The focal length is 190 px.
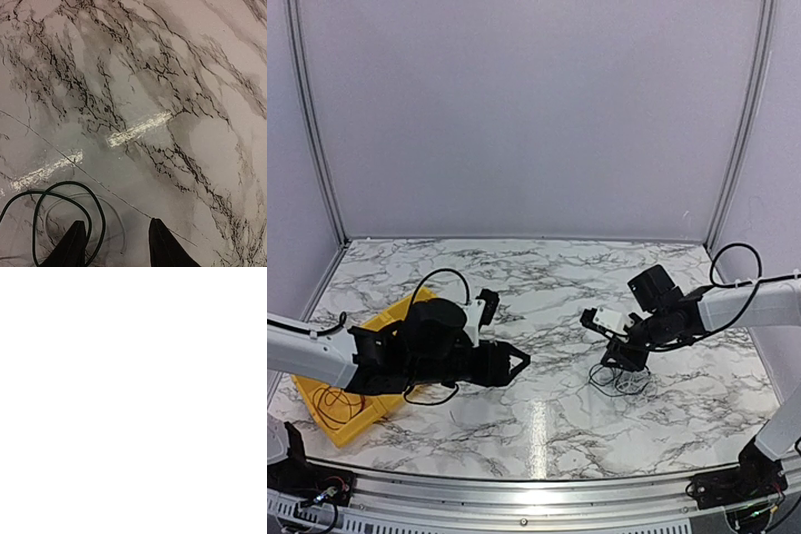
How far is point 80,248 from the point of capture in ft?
0.268

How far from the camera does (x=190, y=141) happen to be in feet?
0.440

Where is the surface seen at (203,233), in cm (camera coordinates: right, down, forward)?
(5.6, 7.7, 13.0)

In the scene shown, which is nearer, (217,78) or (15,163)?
(15,163)

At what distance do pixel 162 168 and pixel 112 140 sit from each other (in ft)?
0.127

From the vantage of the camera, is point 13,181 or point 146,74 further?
point 146,74

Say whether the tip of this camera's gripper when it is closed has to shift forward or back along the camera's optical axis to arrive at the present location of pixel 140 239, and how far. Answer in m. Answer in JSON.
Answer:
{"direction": "forward", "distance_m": 0.027}

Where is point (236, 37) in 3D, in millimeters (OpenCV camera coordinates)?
(105, -94, 156)

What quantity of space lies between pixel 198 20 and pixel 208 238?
0.187 m

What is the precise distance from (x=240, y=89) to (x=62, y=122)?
0.147 m

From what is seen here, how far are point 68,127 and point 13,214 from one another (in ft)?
0.240

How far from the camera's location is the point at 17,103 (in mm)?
114

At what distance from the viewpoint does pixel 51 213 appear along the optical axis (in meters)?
0.111

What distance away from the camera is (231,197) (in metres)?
0.137

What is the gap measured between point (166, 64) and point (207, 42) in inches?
2.00

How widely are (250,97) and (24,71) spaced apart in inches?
7.38

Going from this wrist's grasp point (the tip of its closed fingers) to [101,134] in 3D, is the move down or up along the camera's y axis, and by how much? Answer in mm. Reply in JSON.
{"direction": "up", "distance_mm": 50}

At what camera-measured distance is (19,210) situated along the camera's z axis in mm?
107

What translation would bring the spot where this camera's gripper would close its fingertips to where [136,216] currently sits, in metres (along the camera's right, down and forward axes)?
(0.010, 0.005, 0.028)

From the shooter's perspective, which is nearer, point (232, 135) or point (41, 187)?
point (41, 187)

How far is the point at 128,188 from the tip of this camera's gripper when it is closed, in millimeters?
33

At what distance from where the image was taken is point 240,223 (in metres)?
0.138

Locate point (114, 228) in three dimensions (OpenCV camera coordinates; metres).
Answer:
(-0.012, 0.064, 0.118)

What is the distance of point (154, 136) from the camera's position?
0.425 feet

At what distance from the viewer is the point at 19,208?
0.350ft
